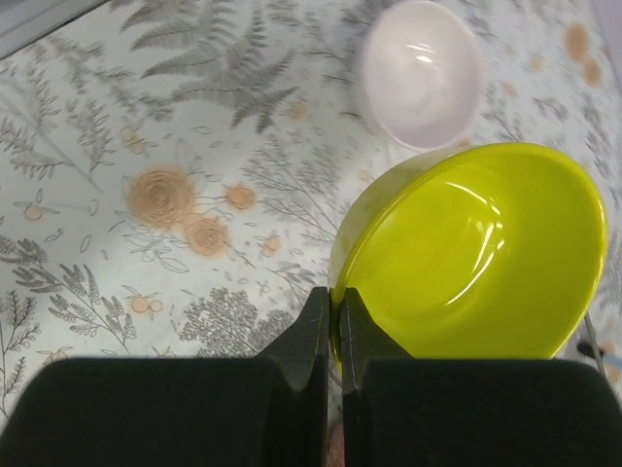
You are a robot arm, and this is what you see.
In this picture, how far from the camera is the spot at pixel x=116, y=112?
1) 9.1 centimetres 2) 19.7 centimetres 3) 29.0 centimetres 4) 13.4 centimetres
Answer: 3
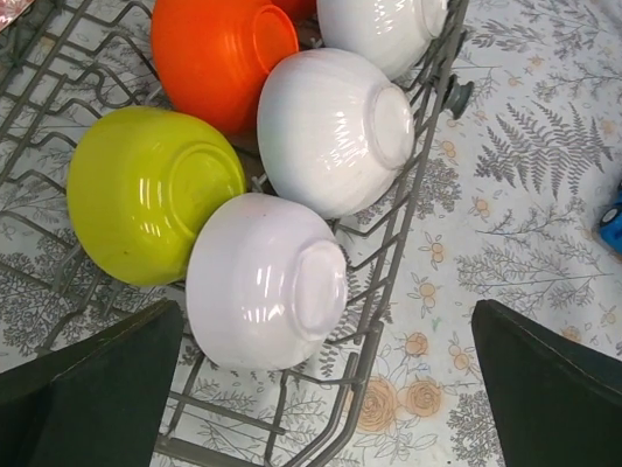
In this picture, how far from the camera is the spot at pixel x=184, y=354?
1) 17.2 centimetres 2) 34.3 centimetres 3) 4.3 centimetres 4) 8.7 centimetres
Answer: 2
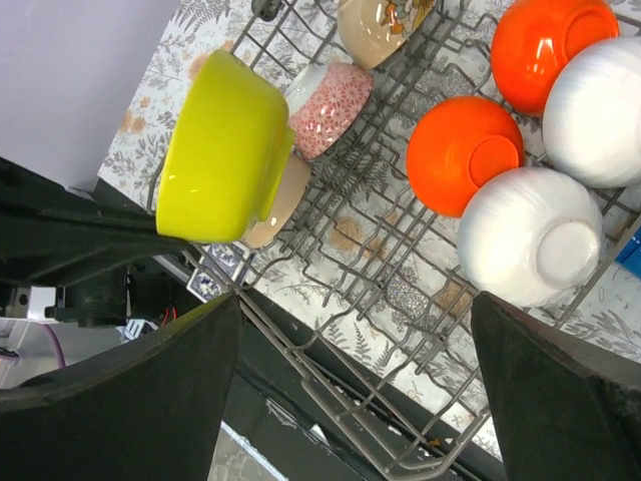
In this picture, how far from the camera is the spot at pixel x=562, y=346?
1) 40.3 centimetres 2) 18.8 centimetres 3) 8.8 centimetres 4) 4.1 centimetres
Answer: 3
